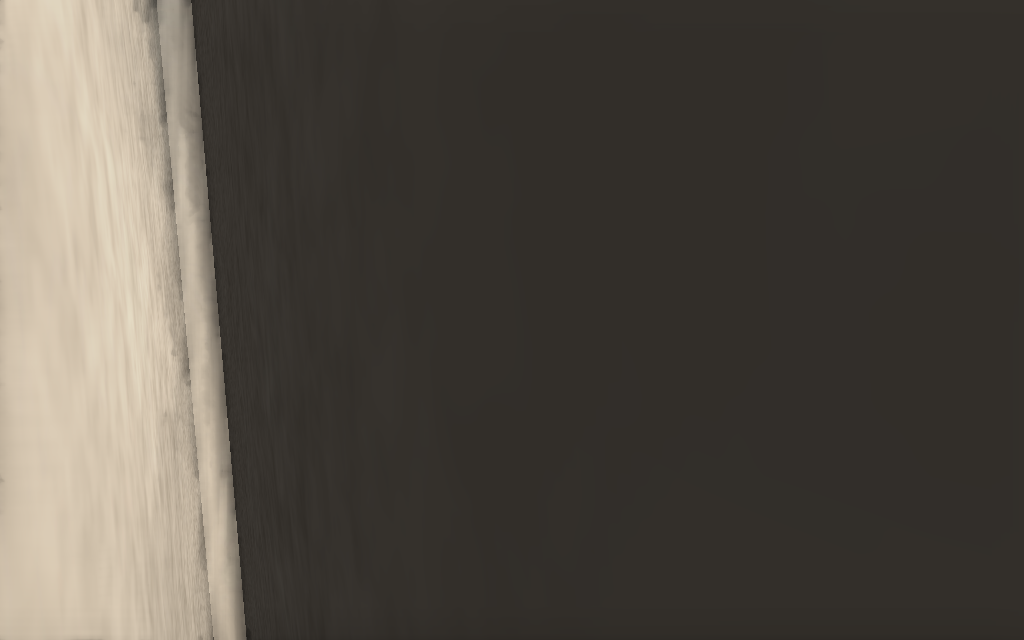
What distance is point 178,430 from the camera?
1.16 m

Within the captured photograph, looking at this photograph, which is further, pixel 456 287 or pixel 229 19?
pixel 229 19

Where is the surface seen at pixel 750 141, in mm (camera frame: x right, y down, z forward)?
(24, -18, 74)

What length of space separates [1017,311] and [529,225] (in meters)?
0.08

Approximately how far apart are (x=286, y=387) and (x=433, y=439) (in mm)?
367

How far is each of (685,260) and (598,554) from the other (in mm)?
50

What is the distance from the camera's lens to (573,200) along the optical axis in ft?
0.36

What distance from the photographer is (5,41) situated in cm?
22.1

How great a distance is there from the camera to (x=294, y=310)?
0.44m

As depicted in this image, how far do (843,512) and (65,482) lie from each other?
0.869 feet

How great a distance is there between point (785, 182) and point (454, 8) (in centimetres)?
10.1

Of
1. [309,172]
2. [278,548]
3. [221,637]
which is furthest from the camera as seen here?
[221,637]

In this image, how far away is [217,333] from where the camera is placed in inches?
93.08

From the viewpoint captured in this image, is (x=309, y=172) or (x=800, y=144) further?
(x=309, y=172)

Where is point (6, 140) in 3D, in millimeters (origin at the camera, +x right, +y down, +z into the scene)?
(-147, -52, 212)

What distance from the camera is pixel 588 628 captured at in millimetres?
116

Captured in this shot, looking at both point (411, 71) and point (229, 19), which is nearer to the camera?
point (411, 71)

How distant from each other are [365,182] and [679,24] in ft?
0.55

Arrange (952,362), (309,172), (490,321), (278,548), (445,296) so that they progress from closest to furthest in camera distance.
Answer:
(952,362) → (490,321) → (445,296) → (309,172) → (278,548)

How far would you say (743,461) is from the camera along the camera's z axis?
79 millimetres

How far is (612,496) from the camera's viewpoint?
10.5 cm

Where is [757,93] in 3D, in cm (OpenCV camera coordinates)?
(2.4, -2.2, 7.2)

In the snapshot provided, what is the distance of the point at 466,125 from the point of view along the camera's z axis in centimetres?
14.8
